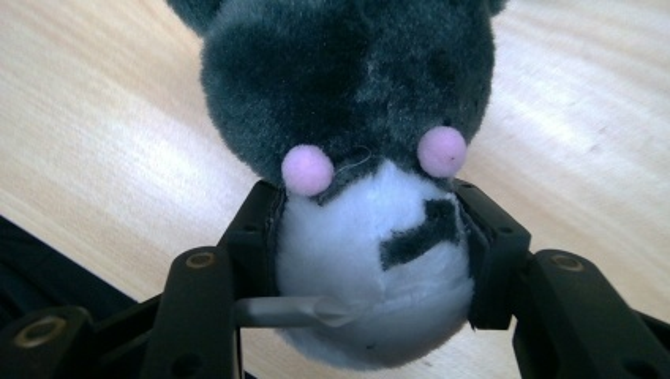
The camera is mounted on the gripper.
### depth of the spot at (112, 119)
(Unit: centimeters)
17.1 cm

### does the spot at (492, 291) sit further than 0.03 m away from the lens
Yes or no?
Yes

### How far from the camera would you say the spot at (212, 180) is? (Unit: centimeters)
16.9 cm

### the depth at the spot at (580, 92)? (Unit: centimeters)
15.3 cm

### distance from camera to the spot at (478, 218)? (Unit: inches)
3.3 in

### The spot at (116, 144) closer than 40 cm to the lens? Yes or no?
Yes

